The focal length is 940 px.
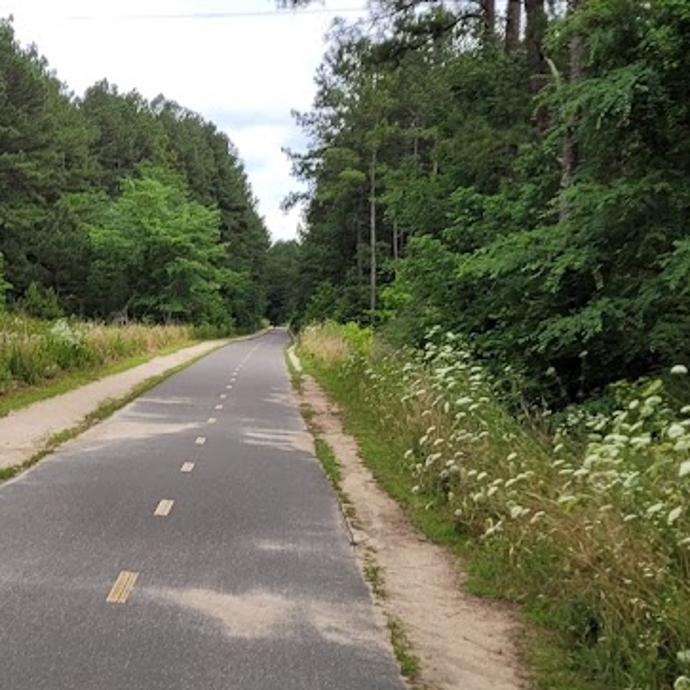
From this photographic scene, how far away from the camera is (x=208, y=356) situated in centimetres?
3883

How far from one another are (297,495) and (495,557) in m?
2.86

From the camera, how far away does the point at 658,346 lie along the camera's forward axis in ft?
33.0

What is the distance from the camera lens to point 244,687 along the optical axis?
481 centimetres

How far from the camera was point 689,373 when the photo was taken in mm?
9280

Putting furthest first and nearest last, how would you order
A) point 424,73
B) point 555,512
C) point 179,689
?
point 424,73
point 555,512
point 179,689

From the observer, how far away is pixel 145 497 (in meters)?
9.16

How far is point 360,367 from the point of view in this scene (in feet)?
75.1

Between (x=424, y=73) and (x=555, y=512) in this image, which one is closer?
(x=555, y=512)

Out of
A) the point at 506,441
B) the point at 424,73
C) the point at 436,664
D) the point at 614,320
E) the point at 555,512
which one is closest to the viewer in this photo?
the point at 436,664

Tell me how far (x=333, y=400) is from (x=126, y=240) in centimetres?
3538

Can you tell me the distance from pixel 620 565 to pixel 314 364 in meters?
28.5

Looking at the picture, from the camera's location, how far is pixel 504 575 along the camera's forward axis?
744cm

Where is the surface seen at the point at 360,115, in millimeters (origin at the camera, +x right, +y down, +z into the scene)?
(790, -13175, 53305)

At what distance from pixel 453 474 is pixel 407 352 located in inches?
287

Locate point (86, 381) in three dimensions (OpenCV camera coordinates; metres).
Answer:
(-6.01, 0.83, 21.39)

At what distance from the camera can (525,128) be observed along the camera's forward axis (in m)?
17.3

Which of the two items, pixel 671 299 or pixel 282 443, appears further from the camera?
pixel 282 443

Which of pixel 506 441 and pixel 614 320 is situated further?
pixel 614 320

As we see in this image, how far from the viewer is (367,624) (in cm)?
613

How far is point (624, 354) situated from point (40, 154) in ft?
173

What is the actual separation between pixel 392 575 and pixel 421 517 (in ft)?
6.83

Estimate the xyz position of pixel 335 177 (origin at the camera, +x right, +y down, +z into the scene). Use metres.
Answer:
(-0.70, -10.65, 59.27)
